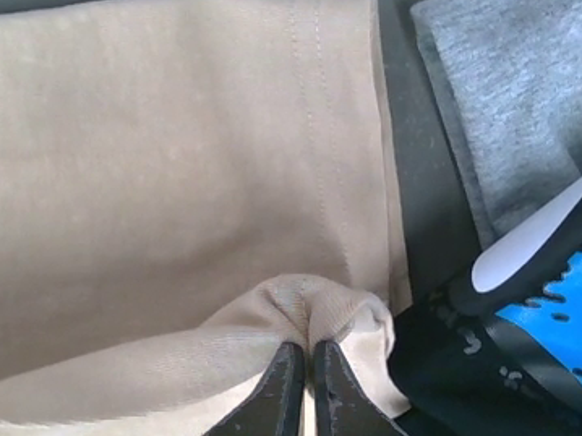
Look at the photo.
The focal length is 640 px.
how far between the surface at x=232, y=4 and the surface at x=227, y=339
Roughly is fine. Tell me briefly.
The distance is about 10 centimetres.
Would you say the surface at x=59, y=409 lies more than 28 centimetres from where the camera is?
no
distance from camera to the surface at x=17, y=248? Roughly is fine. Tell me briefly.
It's 21 centimetres away.
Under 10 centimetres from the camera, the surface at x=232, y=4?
no
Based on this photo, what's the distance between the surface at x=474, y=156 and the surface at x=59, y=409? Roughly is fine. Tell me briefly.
About 14 centimetres, straight-line.
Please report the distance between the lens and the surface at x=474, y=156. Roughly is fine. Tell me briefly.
19 centimetres, roughly.
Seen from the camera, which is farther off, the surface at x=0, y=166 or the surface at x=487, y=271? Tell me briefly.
The surface at x=0, y=166 is the farther one.
